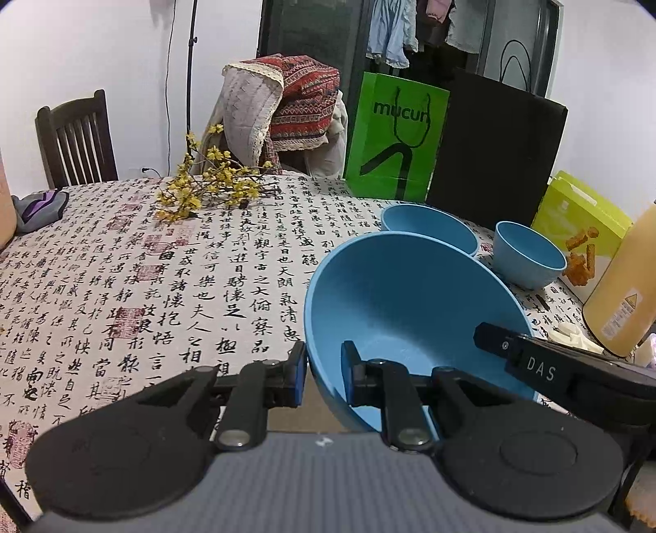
need distance the spot at pixel (236, 276) to the table seen at (123, 286)
I need it in centimetres. Round it. -> 16
For this image, determine the depth of the large blue bowl seen at (410, 303). I need it in centimetres. Round it. -> 23
When you look at this photo, can you tell me which of the two, the table seen at (123, 286) or the spot at pixel (445, 390), is positioned farther away from the camera that took it? -> table seen at (123, 286)
need distance the large blue bowl seen at (410, 303) to the spot at pixel (155, 39)
I need it in centimetres. Round it. -> 199
Which is further off, the spot at pixel (160, 111) or the spot at pixel (495, 151)? -> spot at pixel (160, 111)
Does the camera see the spot at pixel (179, 97) at a greater distance than the spot at pixel (236, 276)? -> yes
Please report the distance between the lens and the spot at pixel (105, 242). I need it in centimetres. Round it. -> 43
